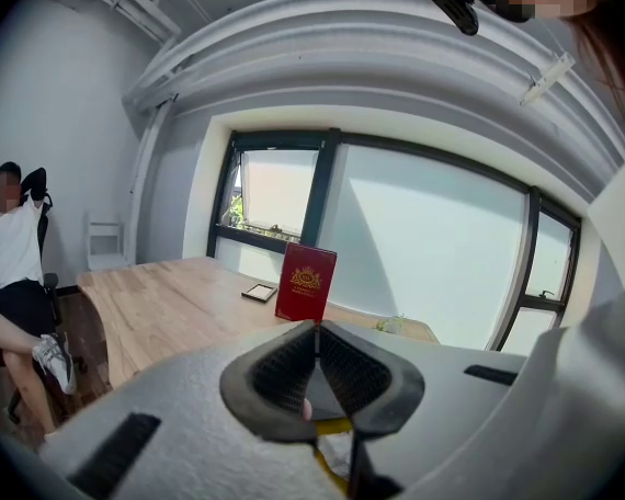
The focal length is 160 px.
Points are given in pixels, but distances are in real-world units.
(1) Now find how far the spot at pixel x=360, y=214 is from the spot at pixel x=282, y=212.
Solution: 66.7 cm
(2) From this vantage point, how far off is the spot at pixel x=282, y=212?
Solution: 138.5 cm
(3) distance camera the spot at pixel x=360, y=214
Solution: 107.0 cm
(4) depth from camera for the spot at pixel x=350, y=160
Solution: 105.0 cm
